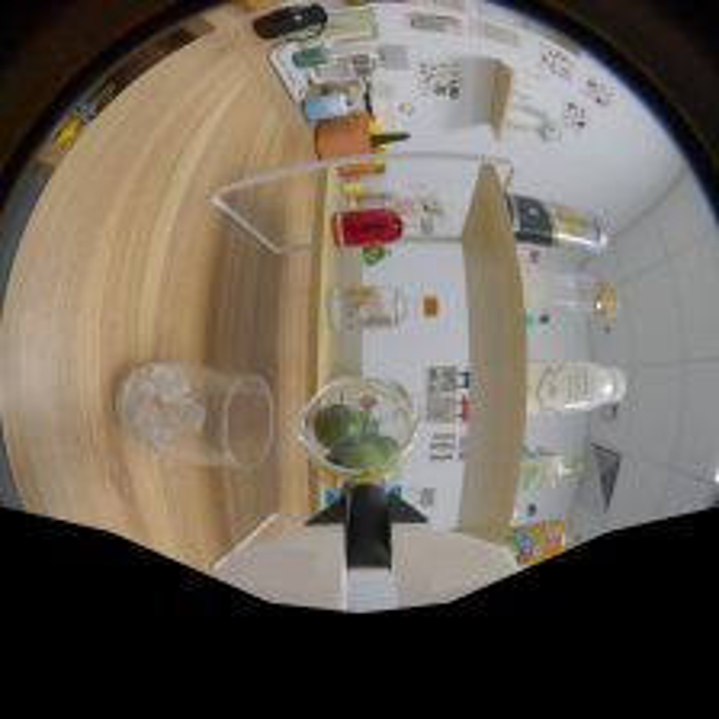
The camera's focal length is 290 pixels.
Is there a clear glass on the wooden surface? Yes, a clear glass is standing on the wooden surface.
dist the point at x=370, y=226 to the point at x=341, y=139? 54.7 centimeters.
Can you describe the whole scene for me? This is a sideways, wide-angle view of a wooden counter with a shelf unit against a white wall. Various bottles and containers stand on and under the shelf, and a clear glass sits on the counter. The gripper is near a clear container with green, round fruit-like items in it.
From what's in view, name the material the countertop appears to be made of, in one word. Wood
